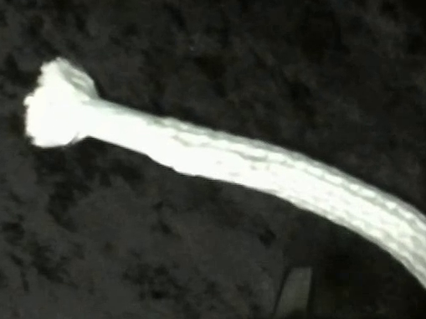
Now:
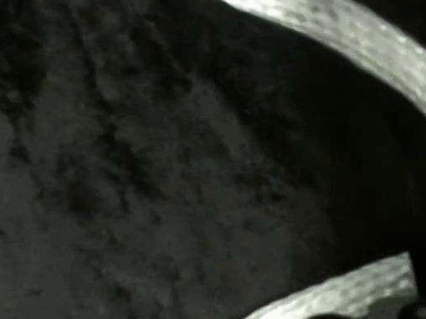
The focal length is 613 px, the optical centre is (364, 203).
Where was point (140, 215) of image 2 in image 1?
[38, 295]
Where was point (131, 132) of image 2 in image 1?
[37, 224]
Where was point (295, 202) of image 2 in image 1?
[172, 304]
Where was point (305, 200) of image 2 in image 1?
[181, 304]
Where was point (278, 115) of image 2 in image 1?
[159, 227]
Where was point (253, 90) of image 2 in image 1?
[138, 202]
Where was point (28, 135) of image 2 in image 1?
out of view
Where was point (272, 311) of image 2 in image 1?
out of view
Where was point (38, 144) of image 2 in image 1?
out of view
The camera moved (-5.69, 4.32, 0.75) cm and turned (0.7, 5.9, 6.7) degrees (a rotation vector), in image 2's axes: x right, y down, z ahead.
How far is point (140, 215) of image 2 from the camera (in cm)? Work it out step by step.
In image 1: (38, 295)
Lens distortion: small
Without the rotation = (38, 295) rotated by (-0.7, -5.9, -6.7) degrees = (-34, 352)
Parallax in x = -34 - 140 = -174 px
Pixels from centre = -34 - 364 = -398 px
Depth = (focal length * move right - pixels from centre * move ahead) / parallax = (613 * (-5.69) - (-398) * 0.75) / (-174) = (-3487.97 - (-298.5)) / (-174) = -3189.47 / (-174) = 18.3 cm
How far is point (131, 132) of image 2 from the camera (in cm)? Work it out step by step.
In image 1: (37, 224)
Lens distortion: small
Without the rotation = (37, 224) rotated by (-0.7, -5.9, -6.7) degrees = (-44, 277)
Parallax in x = -44 - 131 = -175 px
Pixels from centre = -44 - 364 = -408 px
Depth = (focal length * move right - pixels from centre * move ahead) / parallax = (613 * (-5.69) - (-408) * 0.75) / (-175) = (-3487.97 - (-306)) / (-175) = -3181.97 / (-175) = 18.2 cm
